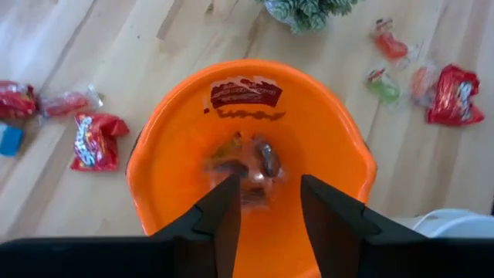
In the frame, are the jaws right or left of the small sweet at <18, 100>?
Right.

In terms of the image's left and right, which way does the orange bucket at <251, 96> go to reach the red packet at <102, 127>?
Left.

